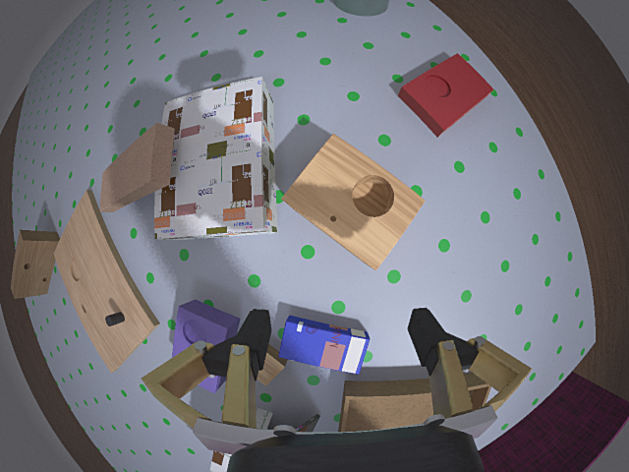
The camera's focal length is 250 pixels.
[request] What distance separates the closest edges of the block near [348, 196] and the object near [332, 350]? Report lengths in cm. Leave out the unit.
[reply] 6
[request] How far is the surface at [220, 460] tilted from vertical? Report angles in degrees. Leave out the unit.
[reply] 90
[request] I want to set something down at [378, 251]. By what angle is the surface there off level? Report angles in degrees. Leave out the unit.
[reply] 0
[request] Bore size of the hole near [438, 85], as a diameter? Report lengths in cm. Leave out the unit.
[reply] 3
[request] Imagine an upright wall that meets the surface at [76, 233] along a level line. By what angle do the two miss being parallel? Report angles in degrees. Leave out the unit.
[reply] 90
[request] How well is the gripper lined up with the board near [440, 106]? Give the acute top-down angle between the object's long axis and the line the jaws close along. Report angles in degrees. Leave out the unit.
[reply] 40
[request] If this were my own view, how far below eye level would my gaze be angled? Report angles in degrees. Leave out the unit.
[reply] 85
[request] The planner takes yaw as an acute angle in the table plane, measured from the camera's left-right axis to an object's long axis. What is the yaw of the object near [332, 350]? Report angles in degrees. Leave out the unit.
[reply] 13
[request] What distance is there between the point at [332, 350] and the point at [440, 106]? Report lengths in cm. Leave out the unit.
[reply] 25
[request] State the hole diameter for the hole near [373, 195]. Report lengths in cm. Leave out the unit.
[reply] 3
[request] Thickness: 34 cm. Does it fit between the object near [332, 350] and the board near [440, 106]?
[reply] no
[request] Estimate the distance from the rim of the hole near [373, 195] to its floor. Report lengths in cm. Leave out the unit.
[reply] 2
